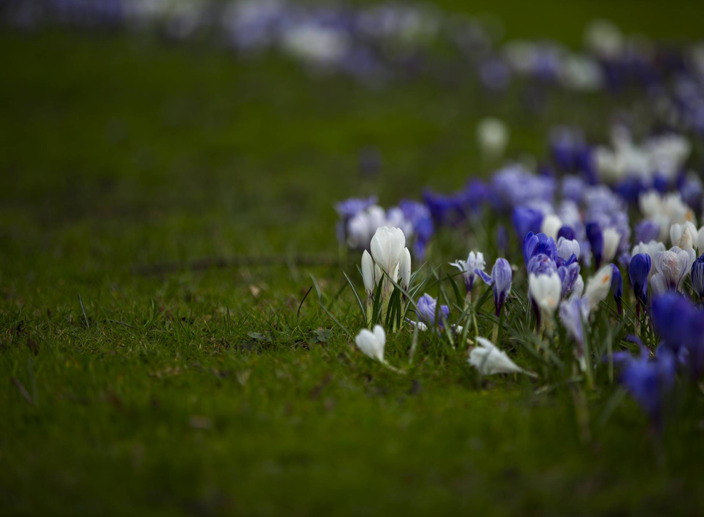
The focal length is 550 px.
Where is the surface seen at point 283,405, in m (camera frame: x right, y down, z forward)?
(-0.28, 0.59, 2.23)

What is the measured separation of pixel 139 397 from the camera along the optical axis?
225 centimetres

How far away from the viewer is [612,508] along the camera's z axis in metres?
1.77

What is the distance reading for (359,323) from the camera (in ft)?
9.50

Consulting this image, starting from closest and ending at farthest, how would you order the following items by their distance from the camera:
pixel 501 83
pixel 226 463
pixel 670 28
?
pixel 226 463
pixel 501 83
pixel 670 28

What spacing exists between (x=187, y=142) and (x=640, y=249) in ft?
23.7

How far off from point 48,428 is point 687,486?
2.27 metres

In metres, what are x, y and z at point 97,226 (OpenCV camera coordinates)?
(-2.47, -0.31, 5.38)

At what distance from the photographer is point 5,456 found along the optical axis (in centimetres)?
194

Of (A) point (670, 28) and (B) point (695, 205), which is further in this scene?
(A) point (670, 28)

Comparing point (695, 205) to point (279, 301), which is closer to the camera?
point (279, 301)

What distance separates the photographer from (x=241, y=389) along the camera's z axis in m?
2.35

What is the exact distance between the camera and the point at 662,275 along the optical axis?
2.59 m

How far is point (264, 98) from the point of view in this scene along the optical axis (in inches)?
421

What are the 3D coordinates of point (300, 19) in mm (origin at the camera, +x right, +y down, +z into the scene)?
(-1365, -6268, 14547)

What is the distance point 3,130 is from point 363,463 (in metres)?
8.84

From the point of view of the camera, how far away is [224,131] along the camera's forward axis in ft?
29.8

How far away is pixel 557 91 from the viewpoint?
1130 cm

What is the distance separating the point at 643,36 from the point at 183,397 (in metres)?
18.4

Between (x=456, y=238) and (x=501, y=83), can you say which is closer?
(x=456, y=238)

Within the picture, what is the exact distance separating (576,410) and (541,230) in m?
1.48

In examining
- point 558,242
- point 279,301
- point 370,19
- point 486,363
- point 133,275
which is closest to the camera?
point 486,363

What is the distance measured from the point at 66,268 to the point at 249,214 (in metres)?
2.11
